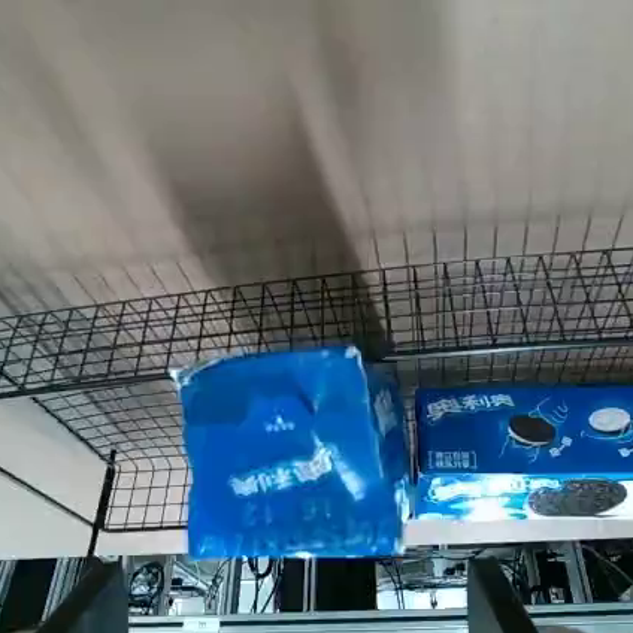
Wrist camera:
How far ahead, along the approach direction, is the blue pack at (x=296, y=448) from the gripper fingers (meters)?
I'd say 0.051 m.
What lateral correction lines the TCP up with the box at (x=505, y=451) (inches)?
I'd say 3.7 in right.
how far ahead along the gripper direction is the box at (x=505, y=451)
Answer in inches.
5.4 in forward.
